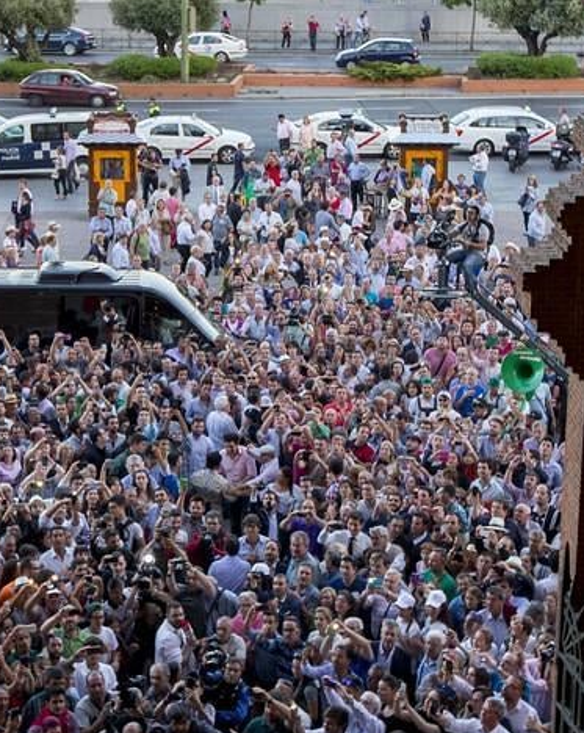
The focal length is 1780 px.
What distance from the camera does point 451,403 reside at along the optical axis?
655 inches

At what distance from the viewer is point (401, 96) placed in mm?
46598

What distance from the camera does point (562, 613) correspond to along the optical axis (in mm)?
9356

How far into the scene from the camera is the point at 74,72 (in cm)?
4368

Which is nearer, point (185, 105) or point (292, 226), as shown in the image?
point (292, 226)

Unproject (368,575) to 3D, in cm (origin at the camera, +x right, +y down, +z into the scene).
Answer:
(51, 140, 1209)

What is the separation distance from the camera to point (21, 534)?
12.9 m

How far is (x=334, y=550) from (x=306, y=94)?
3554cm

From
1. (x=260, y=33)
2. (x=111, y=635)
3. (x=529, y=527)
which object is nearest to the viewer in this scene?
(x=111, y=635)

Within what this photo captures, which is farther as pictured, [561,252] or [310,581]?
[310,581]

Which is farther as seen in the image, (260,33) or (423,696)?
(260,33)

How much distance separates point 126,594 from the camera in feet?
38.1

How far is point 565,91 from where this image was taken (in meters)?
48.0

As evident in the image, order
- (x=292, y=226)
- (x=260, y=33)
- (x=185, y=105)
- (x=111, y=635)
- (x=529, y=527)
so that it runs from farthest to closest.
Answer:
(x=260, y=33)
(x=185, y=105)
(x=292, y=226)
(x=529, y=527)
(x=111, y=635)

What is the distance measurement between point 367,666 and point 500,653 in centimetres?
79

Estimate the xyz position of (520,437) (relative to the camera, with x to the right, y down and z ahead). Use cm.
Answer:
(195, 61, 1542)

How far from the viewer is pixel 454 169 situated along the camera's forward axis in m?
36.1

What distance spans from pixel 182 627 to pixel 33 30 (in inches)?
1644

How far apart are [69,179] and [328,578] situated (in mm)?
20538

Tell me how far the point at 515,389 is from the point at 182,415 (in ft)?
10.3

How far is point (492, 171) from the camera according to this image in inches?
1398

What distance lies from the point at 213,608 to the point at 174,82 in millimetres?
35495

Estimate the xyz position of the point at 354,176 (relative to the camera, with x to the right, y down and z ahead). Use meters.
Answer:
(1.03, -3.13, 29.28)
